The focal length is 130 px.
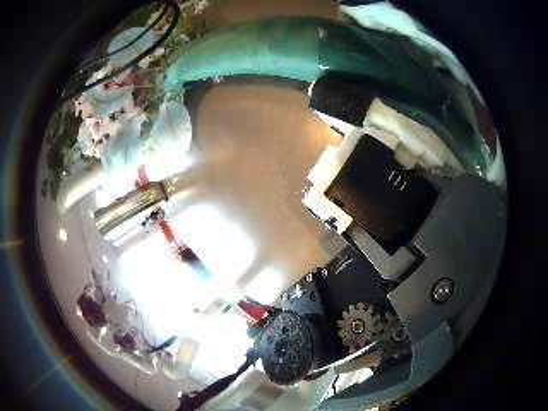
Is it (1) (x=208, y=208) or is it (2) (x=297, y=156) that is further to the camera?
(1) (x=208, y=208)

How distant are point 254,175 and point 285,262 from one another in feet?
0.39

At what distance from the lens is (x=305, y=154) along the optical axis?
89mm

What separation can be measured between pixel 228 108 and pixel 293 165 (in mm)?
86

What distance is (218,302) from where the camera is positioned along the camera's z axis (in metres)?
0.42

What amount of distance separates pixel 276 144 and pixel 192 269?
4.298ft

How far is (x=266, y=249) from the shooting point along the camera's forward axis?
0.17 metres

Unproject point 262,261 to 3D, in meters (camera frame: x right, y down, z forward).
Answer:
(-0.011, 0.092, 0.191)

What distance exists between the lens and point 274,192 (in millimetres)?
120

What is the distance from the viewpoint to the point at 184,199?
0.903 ft

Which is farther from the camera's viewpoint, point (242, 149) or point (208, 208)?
point (208, 208)

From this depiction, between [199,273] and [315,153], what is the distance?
1.31m

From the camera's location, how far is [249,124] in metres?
0.10

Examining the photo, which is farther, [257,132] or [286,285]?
[286,285]

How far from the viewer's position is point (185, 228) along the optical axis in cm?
39.3

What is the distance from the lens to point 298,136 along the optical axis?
0.09m

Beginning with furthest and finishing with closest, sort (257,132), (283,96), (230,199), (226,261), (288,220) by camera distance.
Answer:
(226,261) → (230,199) → (288,220) → (257,132) → (283,96)

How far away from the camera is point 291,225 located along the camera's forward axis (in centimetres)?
12.6

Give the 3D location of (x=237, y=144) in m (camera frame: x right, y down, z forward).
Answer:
(-0.033, -0.057, 0.119)

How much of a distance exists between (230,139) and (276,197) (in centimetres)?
7.6

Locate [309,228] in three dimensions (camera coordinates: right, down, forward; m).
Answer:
(0.036, 0.025, 0.116)

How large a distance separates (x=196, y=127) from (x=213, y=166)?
0.06m

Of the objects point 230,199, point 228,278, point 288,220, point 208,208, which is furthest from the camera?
point 228,278
